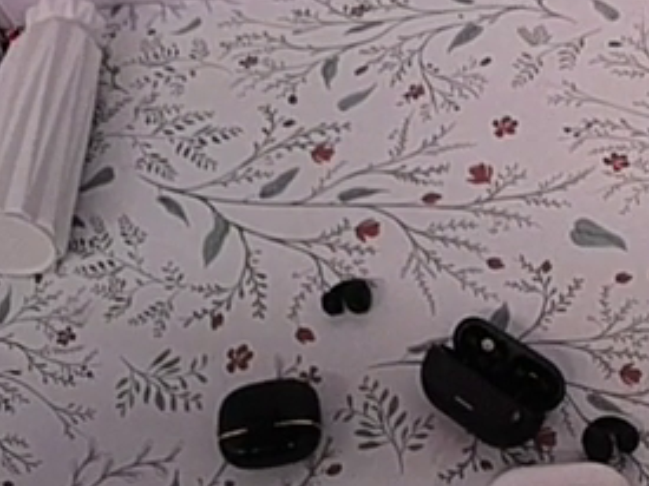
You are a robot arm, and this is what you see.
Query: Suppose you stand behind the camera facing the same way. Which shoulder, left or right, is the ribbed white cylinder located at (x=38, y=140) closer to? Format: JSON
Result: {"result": "left"}
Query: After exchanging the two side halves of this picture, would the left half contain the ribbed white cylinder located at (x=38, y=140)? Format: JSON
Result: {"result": "no"}
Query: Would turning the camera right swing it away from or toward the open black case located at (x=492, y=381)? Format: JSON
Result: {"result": "toward"}
